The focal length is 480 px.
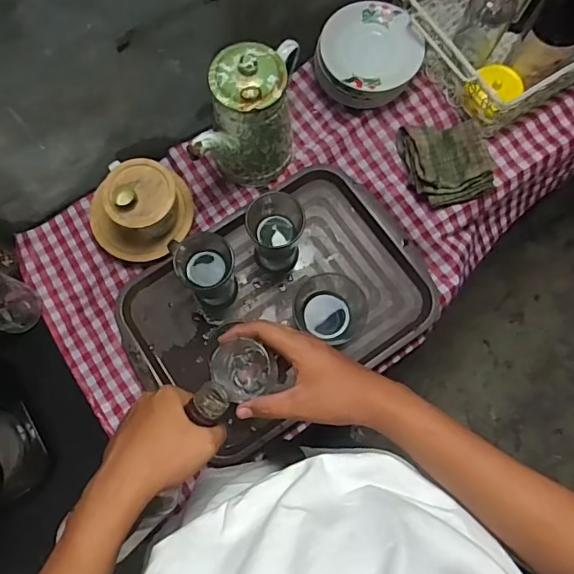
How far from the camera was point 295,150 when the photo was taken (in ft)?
2.568

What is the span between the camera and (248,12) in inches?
24.67

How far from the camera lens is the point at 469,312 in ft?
5.223

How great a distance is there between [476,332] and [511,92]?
3.140ft

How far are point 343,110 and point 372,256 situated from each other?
0.240 m

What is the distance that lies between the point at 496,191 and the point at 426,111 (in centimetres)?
16.2

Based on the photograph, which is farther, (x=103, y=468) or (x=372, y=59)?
(x=372, y=59)

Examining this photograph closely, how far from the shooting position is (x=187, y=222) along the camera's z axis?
28.71 inches

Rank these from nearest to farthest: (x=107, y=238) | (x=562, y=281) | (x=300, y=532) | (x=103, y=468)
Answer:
(x=300, y=532) → (x=103, y=468) → (x=107, y=238) → (x=562, y=281)

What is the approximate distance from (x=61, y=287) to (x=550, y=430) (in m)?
1.362

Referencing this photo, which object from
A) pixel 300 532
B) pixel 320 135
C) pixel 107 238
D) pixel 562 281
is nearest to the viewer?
pixel 300 532

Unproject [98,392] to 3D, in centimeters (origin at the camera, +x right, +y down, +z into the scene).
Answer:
(-27.7, 15.4, 69.2)

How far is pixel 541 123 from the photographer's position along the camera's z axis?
768 mm

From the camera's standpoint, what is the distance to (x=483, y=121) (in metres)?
0.736

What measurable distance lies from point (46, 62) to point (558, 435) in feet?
5.031

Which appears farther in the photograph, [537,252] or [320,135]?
[537,252]

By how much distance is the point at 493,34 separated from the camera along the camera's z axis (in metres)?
0.742

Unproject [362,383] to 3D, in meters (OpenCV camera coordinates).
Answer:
(0.063, 0.082, 0.421)

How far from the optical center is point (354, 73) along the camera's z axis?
715 mm

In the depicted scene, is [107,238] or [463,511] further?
[107,238]

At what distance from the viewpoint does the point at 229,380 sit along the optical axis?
478 mm

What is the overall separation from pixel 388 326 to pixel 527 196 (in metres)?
0.335

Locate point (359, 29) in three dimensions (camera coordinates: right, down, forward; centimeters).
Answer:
(10.7, -38.3, 72.7)
